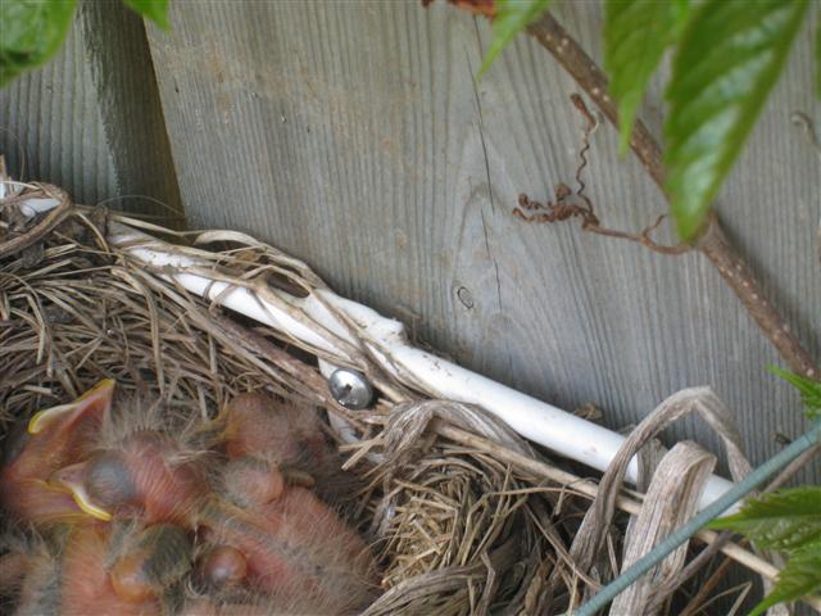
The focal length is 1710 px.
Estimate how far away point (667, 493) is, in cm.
39.9
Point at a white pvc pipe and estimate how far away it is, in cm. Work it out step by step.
Position in the image: (402, 358)
Edges: (114, 235), (720, 492)
Apparent size = √((720 - 114)² + (492 - 235)²) = 658 px
Physical size ≈ 17.5 cm
Depth = focal length · physical size / apparent size = 1710 · 17.5 / 658 = 45.5 cm
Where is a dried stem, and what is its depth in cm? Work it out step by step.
Position in the image: (656, 172)
Edges: (543, 18), (815, 377)
Apparent size = √((815 - 543)² + (377 - 18)²) = 450 px
Physical size ≈ 10.2 cm
Depth = focal length · physical size / apparent size = 1710 · 10.2 / 450 = 38.8 cm
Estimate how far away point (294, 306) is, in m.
0.482
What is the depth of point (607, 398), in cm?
44.5
